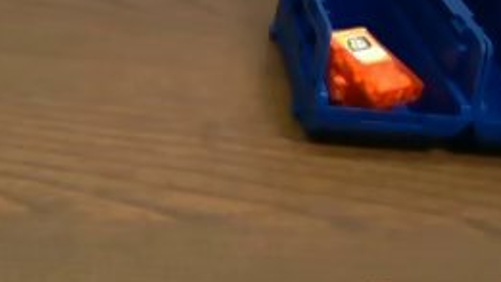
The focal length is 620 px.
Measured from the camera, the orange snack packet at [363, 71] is 0.390 m away.
